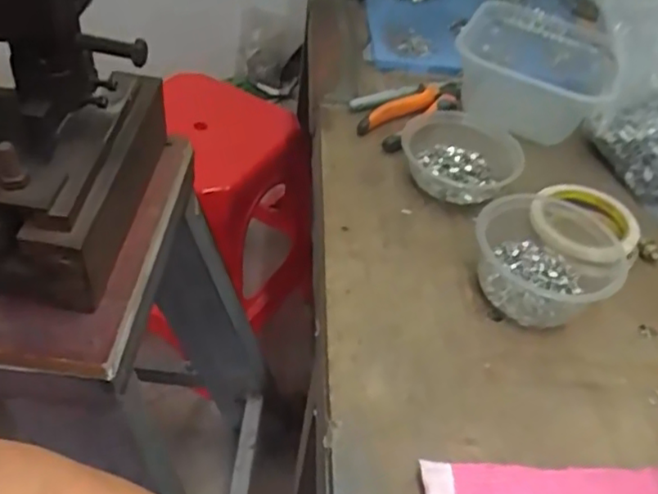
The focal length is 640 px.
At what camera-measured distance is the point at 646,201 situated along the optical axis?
2.090 ft

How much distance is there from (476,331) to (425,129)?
230 mm

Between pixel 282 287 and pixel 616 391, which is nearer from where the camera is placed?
pixel 616 391

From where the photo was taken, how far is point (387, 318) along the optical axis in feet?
1.652

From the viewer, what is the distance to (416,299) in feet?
1.711

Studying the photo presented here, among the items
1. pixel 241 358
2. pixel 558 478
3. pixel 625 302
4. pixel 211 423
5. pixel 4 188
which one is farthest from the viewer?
pixel 211 423

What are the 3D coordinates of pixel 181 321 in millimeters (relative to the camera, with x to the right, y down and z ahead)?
(-199, 100, 860)

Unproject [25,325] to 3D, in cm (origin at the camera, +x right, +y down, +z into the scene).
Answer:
(-24.2, 6.2, 50.7)

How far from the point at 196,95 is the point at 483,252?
2.411 feet

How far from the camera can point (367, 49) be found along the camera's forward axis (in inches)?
31.10

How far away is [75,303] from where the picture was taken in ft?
1.683

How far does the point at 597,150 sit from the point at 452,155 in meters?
0.171

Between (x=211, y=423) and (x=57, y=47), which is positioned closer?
(x=57, y=47)

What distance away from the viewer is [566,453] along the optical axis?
0.438 meters

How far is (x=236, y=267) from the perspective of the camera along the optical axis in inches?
44.36

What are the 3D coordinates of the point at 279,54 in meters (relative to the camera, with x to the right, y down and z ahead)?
(-0.121, -0.471, 1.557)

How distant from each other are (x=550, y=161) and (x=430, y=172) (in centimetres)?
12.7

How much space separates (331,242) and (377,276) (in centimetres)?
5.0

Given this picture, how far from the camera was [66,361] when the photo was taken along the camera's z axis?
48.8cm

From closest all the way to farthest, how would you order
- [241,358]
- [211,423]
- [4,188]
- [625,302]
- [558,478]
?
[558,478] < [4,188] < [625,302] < [241,358] < [211,423]

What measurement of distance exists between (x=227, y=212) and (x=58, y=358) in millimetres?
552

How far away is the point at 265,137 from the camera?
107.7 centimetres

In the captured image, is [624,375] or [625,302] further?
[625,302]
